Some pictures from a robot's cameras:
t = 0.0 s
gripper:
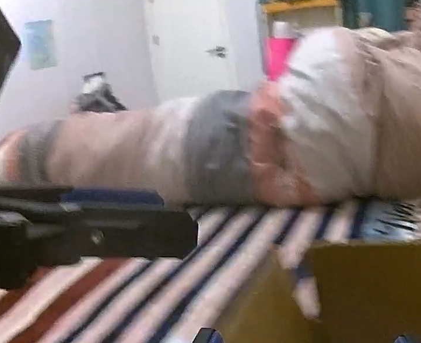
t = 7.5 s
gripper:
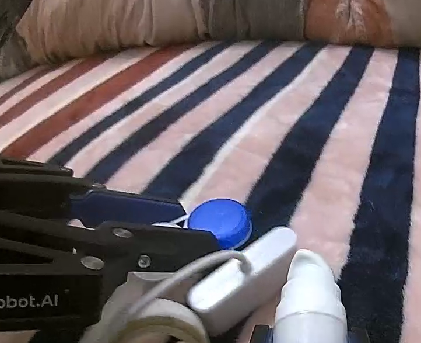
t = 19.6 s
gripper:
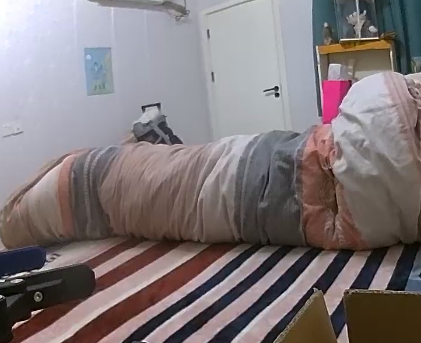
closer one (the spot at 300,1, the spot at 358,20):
the spot at 358,20
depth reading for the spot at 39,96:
2.43 m
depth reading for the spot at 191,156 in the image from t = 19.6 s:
0.89 m
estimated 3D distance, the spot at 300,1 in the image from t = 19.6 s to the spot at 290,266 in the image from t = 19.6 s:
3.05 m
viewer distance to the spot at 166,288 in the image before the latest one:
0.13 m
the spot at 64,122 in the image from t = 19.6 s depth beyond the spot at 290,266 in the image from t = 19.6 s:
1.93 m
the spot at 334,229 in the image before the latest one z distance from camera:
0.18 m
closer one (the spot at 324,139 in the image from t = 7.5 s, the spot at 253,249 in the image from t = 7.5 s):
the spot at 253,249 in the image from t = 7.5 s
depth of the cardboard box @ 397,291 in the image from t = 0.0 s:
0.20 m
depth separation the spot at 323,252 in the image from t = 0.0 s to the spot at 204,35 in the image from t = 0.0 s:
3.14 m
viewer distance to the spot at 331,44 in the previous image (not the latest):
0.50 m
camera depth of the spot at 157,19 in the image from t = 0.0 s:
3.53 m
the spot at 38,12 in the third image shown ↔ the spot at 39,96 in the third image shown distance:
0.67 m
